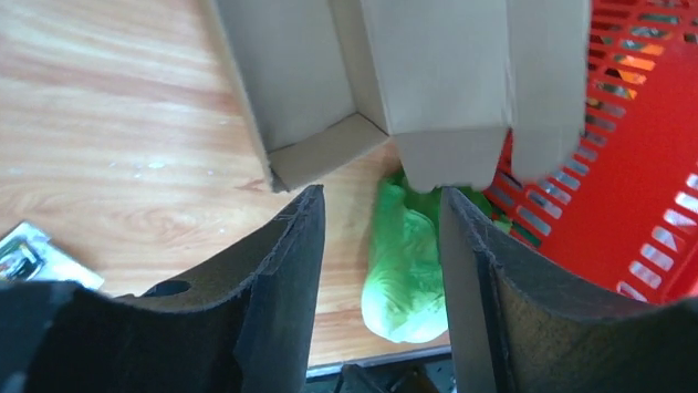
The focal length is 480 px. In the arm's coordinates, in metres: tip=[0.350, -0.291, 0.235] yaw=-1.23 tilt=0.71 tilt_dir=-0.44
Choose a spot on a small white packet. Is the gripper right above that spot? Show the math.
Small white packet: at (23, 259)
Going straight down, the gripper lands at: (211, 48)
Offset right in the image ~ -0.134 m
Offset up in the image ~ -0.123 m
Image right, in the arm's axes = (cos(yaw), sin(yaw)) = (cos(-1.23), sin(-1.23)) = (0.334, -0.942)
Image up, in the arm's axes = (-sin(yaw), cos(yaw)) = (0.942, 0.334)
Move = offset right * image right + offset up * image up = -0.134 * (0.334, -0.942) + (-0.123) * (0.942, 0.334) = (-0.161, 0.085) m
Goal = tip + move = (0.350, -0.291) + (-0.161, 0.085) = (0.189, -0.206) m
Distance to move = sqrt((-0.161)**2 + 0.085**2) = 0.182 m
Lined up (within 0.02 m)? 0.182 >= 0.02, so no
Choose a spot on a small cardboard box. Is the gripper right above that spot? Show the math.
Small cardboard box: at (382, 17)
Going straight down, the gripper lands at: (211, 48)
Offset right in the image ~ 0.096 m
Offset up in the image ~ 0.023 m
Image right, in the arm's axes = (cos(yaw), sin(yaw)) = (cos(-1.23), sin(-1.23)) = (0.334, -0.942)
Image up, in the arm's axes = (-sin(yaw), cos(yaw)) = (0.942, 0.334)
Move = offset right * image right + offset up * image up = 0.096 * (0.334, -0.942) + 0.023 * (0.942, 0.334) = (0.054, -0.083) m
Goal = tip + move = (0.350, -0.291) + (0.054, -0.083) = (0.404, -0.374) m
Distance to move = sqrt(0.054**2 + (-0.083)**2) = 0.099 m
Lined up (within 0.02 m)? 0.099 >= 0.02, so no
